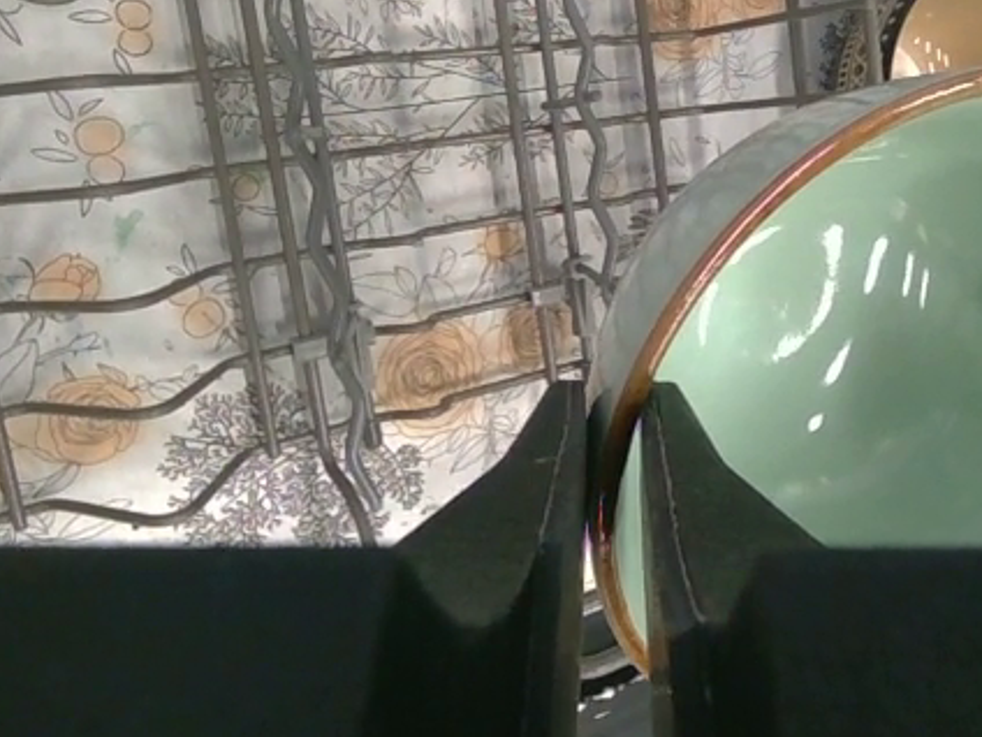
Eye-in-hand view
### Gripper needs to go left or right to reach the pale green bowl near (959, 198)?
right

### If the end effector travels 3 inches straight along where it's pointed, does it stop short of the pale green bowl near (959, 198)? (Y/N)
N

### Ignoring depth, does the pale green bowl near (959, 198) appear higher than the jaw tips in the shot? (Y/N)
Y

